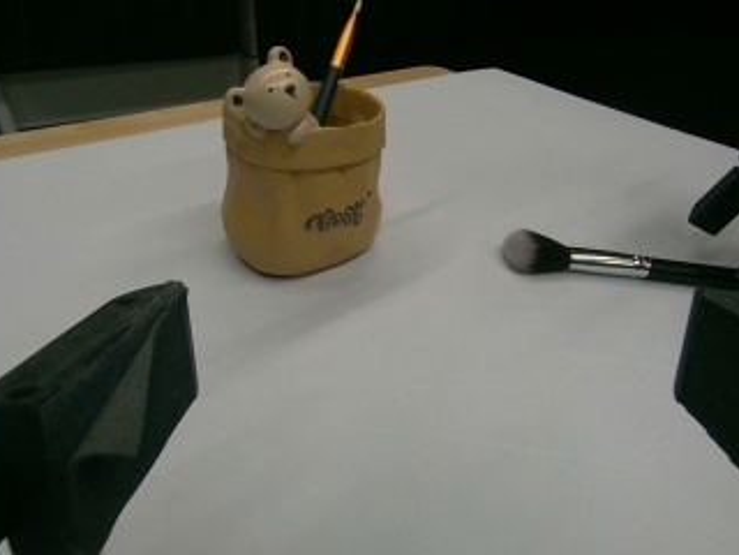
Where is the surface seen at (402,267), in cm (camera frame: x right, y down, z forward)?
(1.9, -0.6, 27.4)

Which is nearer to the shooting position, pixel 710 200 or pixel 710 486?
pixel 710 486

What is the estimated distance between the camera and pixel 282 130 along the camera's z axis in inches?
8.31

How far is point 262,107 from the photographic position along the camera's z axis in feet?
0.654

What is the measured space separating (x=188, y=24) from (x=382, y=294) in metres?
1.613

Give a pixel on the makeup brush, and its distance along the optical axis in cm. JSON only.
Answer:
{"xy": [633, 264], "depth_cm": 27.7}

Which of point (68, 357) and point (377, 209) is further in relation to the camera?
point (377, 209)

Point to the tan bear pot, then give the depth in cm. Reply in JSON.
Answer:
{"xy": [301, 174], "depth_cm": 22.5}

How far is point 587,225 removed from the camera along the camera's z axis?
328 mm

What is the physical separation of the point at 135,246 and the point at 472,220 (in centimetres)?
20.0

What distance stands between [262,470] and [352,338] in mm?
73

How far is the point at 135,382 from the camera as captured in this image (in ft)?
0.245

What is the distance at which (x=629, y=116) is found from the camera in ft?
1.702

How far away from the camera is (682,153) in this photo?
445 mm

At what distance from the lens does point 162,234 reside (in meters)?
0.283

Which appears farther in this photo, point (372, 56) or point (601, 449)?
point (372, 56)

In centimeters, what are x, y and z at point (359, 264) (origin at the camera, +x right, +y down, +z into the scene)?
(-0.5, -0.7, 27.4)

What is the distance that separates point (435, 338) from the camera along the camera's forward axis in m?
0.232

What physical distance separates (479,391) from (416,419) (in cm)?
3.2
